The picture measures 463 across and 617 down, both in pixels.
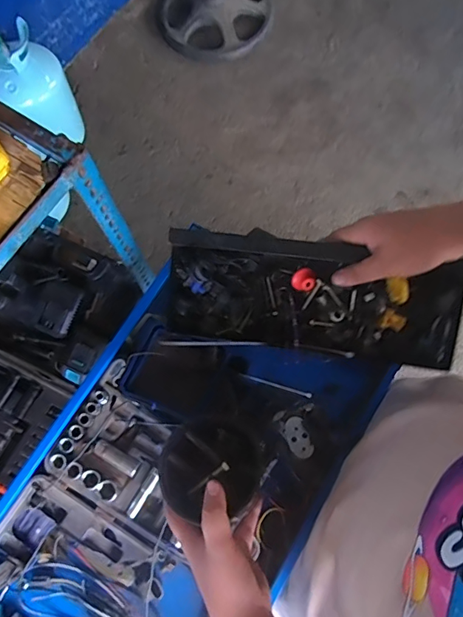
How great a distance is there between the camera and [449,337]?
48.5 cm

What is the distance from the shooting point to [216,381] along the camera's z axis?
604 mm

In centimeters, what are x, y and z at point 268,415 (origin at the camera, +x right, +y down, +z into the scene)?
(5.0, 14.3, 60.9)

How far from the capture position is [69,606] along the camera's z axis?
555 millimetres

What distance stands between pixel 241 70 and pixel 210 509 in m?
1.566

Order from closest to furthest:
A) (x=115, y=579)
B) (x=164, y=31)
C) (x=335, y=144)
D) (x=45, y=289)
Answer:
(x=115, y=579), (x=45, y=289), (x=335, y=144), (x=164, y=31)

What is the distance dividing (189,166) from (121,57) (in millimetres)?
493

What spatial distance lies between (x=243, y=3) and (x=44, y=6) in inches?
25.15

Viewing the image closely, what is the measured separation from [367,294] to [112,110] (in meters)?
1.339

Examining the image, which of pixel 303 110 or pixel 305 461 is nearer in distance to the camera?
pixel 305 461

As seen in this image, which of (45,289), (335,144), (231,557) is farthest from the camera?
(335,144)

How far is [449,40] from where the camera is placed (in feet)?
5.477

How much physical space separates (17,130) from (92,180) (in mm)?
86

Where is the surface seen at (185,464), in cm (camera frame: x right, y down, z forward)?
(-4.7, 15.8, 45.7)

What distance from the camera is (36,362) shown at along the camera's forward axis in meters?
0.979

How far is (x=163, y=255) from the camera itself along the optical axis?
4.847 ft

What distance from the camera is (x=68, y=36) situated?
1.512 m

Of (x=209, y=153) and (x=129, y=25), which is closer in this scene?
(x=209, y=153)

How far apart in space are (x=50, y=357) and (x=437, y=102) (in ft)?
4.894

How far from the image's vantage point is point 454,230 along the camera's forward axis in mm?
407

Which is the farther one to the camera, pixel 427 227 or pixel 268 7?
pixel 268 7

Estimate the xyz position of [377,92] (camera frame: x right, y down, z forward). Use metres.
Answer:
(0.494, -0.733, 1.588)

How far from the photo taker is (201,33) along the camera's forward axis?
5.185ft
